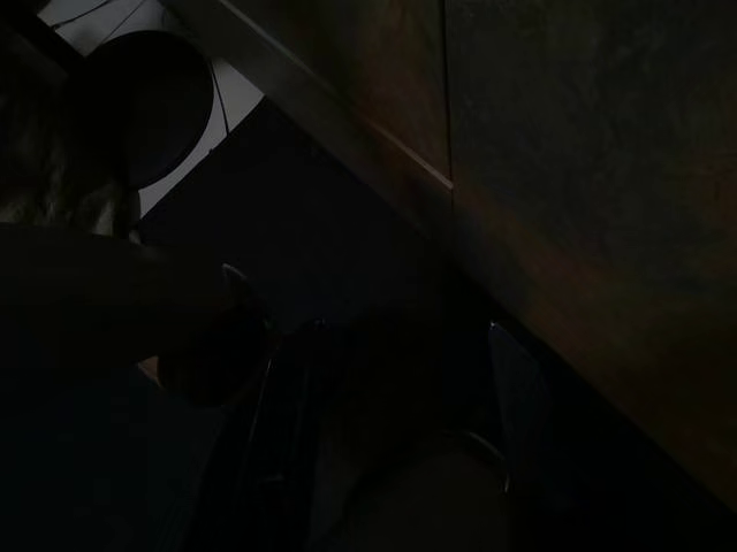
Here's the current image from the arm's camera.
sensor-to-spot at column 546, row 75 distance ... 7.0 inches
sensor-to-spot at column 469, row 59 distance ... 8.2 inches
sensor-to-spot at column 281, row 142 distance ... 31.1 inches
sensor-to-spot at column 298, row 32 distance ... 14.1 inches
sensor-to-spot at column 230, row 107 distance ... 32.9 inches
